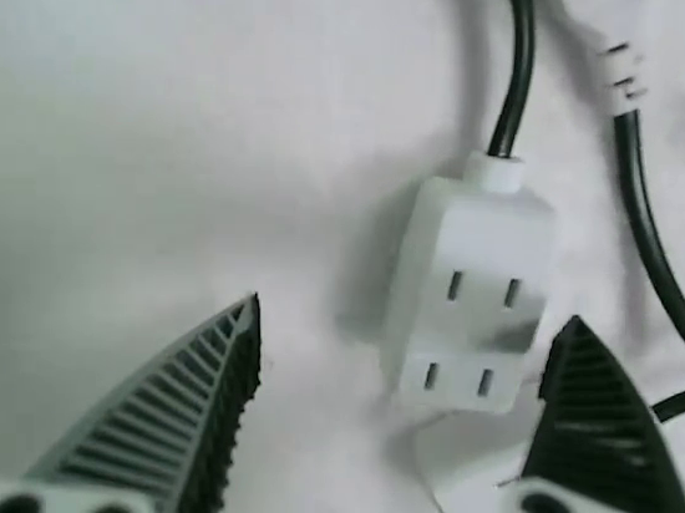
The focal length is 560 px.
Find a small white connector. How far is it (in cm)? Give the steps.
Position in the image: (467, 298)
Endpoints: (449, 407), (492, 157)
Size in the image = sqrt((492 - 449)^2 + (407 - 157)^2) = 254 px
True size ≈ 6.1 cm
Distance = focal length * true size / size in the image = 560 * 6.1 / 254 = 13.4 cm
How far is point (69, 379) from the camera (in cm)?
15.3
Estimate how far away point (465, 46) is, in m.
0.125
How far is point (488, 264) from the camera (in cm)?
12.3
